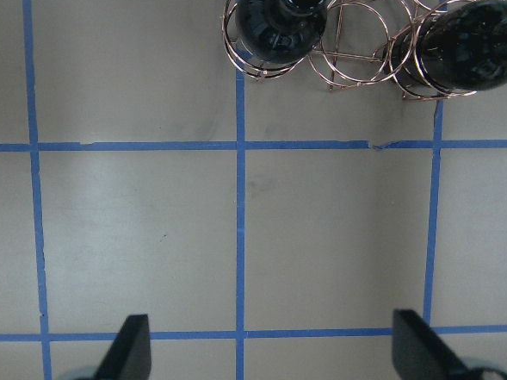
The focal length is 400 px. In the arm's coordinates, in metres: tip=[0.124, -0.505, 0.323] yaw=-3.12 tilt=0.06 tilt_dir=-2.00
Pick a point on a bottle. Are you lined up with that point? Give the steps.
Bottle: at (289, 35)
Going straight down, the gripper lands at: (242, 204)
Gap right in the image ~ 0.032 m
Gap up in the image ~ 0.149 m
Image right, in the arm's axes = (cos(yaw), sin(yaw)) = (cos(-3.12), sin(-3.12)) = (-1.000, -0.022)
Image up, in the arm's axes = (-sin(yaw), cos(yaw)) = (0.022, -1.000)
Move = gap right * image right + gap up * image up = 0.032 * (-1.000, -0.022) + 0.149 * (0.022, -1.000) = (-0.029, -0.150) m
New position = tip + move = (0.124, -0.505) + (-0.029, -0.150) = (0.095, -0.655) m
Distance to move = sqrt((-0.029)**2 + (-0.150)**2) = 0.153 m
Lined up (within 0.02 m)? 0.153 >= 0.02, so no
